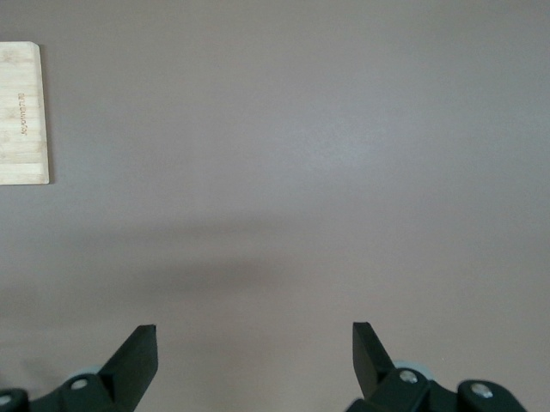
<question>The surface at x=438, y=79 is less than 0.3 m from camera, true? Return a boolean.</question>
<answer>false</answer>
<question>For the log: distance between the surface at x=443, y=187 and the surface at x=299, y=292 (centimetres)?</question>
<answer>31.4</answer>
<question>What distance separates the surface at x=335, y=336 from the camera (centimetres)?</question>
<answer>60.4</answer>
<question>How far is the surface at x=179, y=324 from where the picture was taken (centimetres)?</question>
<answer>60.8</answer>
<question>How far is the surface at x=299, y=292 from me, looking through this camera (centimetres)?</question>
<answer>59.9</answer>
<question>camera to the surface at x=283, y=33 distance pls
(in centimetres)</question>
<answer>56.2</answer>
